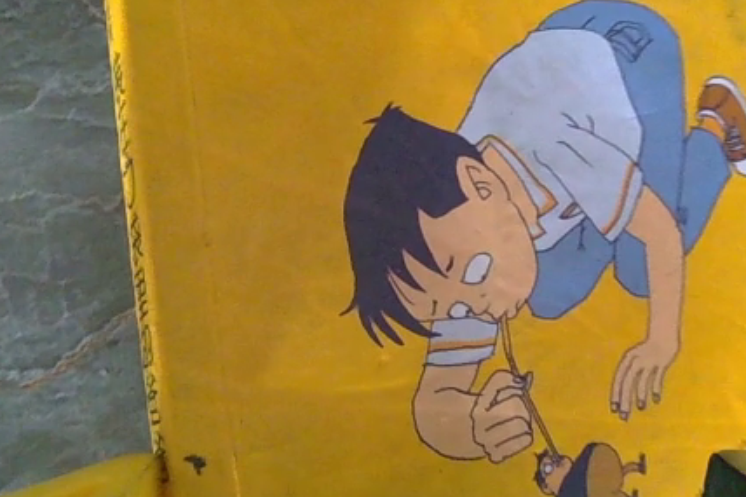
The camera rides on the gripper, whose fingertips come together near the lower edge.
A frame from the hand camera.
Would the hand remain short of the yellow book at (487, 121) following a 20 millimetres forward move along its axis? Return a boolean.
true
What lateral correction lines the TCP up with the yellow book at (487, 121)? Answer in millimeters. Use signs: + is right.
5
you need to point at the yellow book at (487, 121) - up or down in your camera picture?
up
